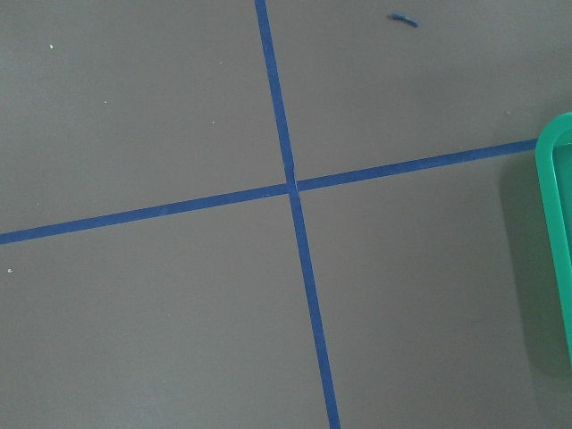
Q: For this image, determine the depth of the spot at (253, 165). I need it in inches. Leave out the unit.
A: 15.3
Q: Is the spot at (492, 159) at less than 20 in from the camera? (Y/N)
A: Y.
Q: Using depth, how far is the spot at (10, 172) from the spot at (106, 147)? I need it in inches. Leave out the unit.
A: 3.9
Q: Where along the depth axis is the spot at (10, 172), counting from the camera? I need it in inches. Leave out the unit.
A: 15.7
